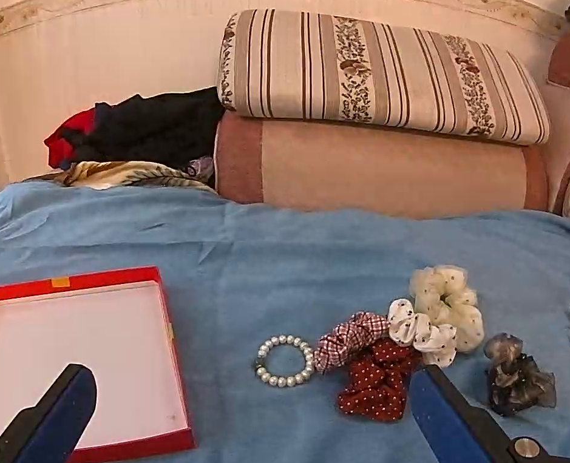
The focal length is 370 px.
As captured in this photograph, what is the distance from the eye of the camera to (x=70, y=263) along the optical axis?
502mm

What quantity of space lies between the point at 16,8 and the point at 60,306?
3.539 ft

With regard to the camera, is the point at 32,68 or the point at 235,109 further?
the point at 32,68

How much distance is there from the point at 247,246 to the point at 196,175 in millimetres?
304

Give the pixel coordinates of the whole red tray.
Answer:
(56,281)

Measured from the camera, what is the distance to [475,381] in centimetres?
35.2

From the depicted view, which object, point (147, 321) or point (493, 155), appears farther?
point (493, 155)

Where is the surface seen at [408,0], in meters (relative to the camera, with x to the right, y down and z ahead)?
(0.352, -0.639, 0.847)

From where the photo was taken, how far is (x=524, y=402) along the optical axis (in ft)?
0.93

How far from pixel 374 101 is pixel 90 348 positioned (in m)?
0.63

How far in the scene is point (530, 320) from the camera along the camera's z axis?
1.456ft

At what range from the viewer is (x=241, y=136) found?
2.521ft

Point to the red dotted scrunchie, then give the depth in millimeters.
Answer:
(375, 386), 322 millimeters

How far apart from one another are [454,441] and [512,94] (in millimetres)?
888

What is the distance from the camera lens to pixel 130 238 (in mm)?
579

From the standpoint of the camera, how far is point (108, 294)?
1.426 ft

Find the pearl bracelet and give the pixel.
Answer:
(284, 368)

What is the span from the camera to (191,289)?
0.48 metres

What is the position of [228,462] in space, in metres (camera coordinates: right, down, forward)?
(-0.043, 0.188, 0.260)

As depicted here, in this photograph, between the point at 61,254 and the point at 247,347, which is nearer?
the point at 247,347
